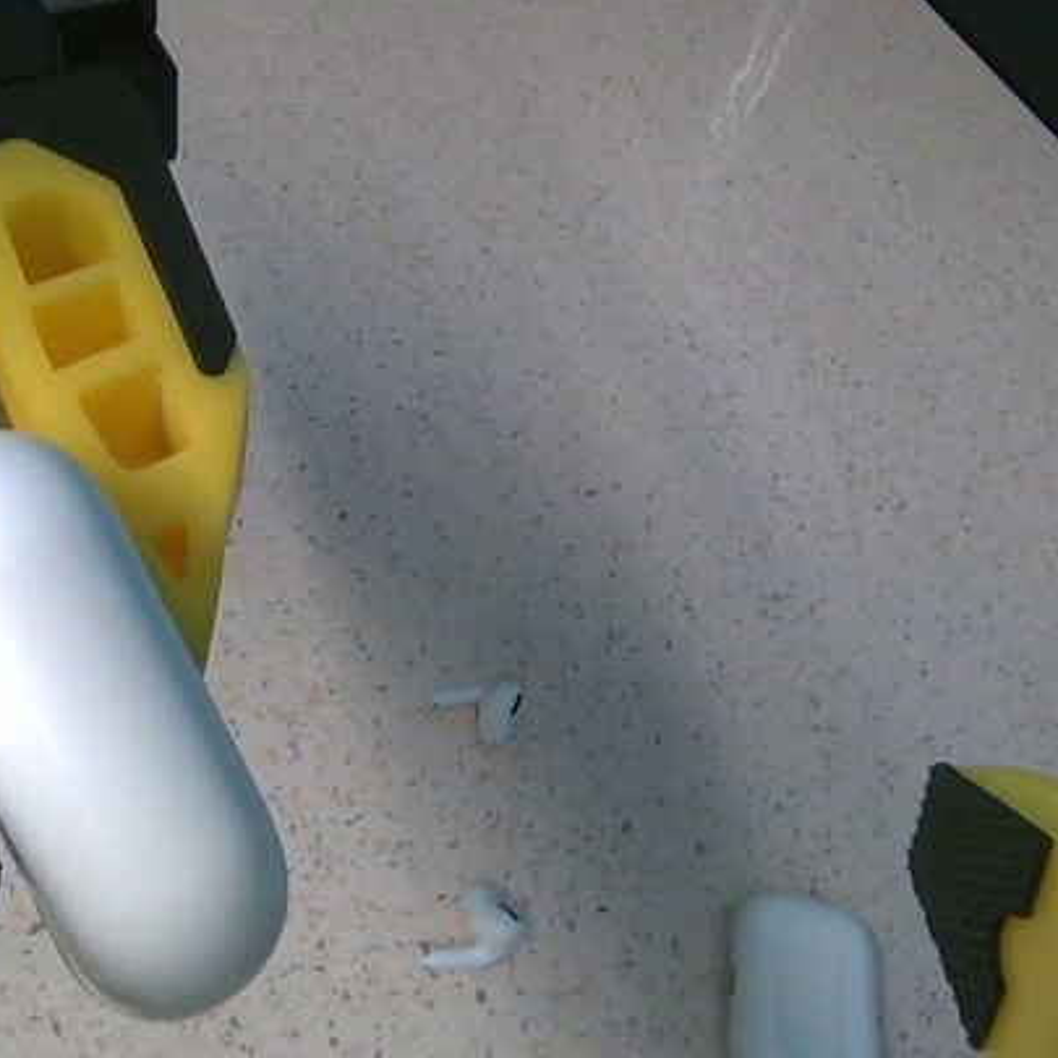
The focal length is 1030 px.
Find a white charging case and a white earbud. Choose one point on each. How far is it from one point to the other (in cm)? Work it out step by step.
White charging case: at (58, 677), depth ~ 9.0 cm
White earbud: at (500, 926), depth ~ 31.8 cm
Difference in the image plane ~ 14.1 cm
Depth difference = 31.8 - 9.0 = 22.8 cm
Straight-line distance = sqrt(difference in the image plane**2 + depth difference**2) = sqrt(14.1**2 + 22.8**2) = 26.8 cm
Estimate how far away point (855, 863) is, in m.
0.354
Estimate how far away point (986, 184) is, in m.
0.601
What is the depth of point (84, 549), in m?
0.095
